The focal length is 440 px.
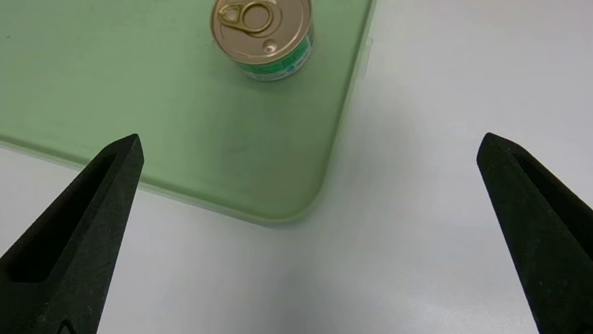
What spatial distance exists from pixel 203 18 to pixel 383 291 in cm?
23.1

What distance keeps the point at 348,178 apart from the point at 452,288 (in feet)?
0.30

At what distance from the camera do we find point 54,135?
329 mm

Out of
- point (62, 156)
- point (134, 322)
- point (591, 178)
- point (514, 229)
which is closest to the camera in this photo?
point (514, 229)

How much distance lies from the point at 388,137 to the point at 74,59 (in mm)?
249

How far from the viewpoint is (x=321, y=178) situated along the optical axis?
0.29m

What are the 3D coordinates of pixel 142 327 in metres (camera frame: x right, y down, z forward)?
(-0.105, 0.110, 0.294)

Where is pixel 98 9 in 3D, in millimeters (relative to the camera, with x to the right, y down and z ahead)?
(-159, -126, 342)

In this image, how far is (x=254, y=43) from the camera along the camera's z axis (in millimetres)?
278

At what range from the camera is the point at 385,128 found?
29.3cm

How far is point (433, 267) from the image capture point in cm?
27.3

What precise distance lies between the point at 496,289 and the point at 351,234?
90 mm

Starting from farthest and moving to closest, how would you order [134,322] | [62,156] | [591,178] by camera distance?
[62,156], [134,322], [591,178]

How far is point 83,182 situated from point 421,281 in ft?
0.74

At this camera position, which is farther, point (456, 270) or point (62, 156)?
point (62, 156)

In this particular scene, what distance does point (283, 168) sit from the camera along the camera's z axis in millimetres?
298

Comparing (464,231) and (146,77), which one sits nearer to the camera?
(464,231)

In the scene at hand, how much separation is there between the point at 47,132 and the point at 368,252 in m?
0.26

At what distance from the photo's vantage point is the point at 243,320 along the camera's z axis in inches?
11.22

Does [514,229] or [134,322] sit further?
[134,322]

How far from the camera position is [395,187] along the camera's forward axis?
0.28 meters

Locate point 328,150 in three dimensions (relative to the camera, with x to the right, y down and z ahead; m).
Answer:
(0.020, -0.011, 0.295)

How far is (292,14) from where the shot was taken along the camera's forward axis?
0.28 meters
